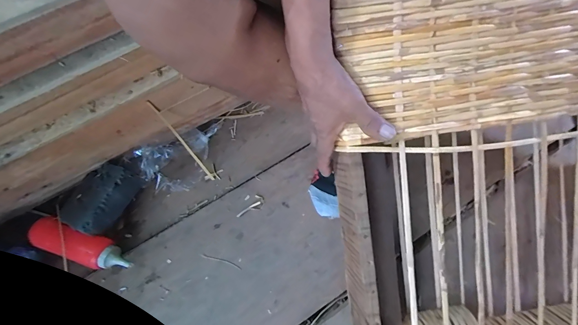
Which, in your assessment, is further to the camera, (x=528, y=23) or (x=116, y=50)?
(x=116, y=50)

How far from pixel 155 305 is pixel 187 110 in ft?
1.09

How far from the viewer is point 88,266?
474 mm

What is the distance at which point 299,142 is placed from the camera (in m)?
0.58

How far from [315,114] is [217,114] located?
0.34 m

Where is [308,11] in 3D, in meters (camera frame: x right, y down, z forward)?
(0.017, -0.135, 0.257)

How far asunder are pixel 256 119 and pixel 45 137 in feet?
1.15

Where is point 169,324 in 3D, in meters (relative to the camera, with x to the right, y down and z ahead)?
(-0.194, 0.264, 0.471)

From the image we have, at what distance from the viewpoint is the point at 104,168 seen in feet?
1.65

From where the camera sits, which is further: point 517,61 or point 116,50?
point 116,50

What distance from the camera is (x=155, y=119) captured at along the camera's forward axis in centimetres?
46.9

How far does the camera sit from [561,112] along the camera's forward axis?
32.0 centimetres

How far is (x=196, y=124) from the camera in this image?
582 millimetres

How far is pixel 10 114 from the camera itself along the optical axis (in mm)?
336

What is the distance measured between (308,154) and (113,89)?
1.099 ft

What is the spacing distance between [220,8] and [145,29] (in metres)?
0.06

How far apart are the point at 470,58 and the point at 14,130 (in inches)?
21.19

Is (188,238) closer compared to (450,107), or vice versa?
(450,107)

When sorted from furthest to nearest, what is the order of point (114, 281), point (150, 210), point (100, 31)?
point (150, 210), point (114, 281), point (100, 31)

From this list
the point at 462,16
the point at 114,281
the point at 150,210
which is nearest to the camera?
the point at 462,16

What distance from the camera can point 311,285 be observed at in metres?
0.49

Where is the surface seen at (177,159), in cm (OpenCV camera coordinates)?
(-21.6, -0.6, 56.0)

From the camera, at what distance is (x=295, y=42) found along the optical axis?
0.894ft
